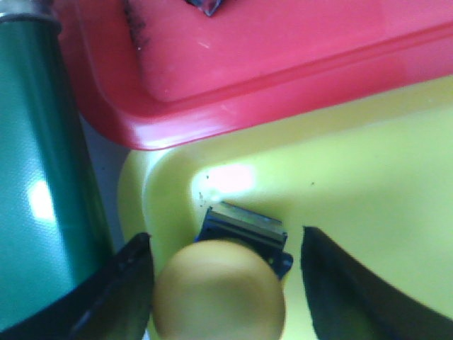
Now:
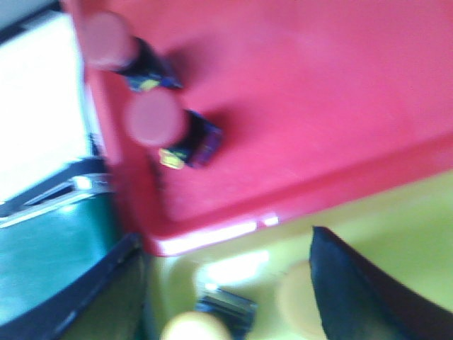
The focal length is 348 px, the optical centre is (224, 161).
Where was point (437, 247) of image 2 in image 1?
out of view
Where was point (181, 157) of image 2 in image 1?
out of view
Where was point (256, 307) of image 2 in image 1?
[281, 230]
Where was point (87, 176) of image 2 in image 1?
out of view
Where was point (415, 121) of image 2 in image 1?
out of view
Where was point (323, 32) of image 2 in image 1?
out of view
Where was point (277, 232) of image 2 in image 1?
[329, 123]
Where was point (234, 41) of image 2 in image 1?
out of view
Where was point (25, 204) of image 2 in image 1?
out of view
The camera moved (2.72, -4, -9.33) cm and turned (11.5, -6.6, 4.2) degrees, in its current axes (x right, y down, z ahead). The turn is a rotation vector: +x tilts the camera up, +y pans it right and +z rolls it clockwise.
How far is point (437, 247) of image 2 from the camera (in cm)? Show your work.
Match in image 1: out of view, so can't triangulate
Depth ~ 22.5 cm
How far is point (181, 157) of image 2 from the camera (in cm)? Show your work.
Match in image 1: out of view, so can't triangulate
Depth ~ 23.9 cm
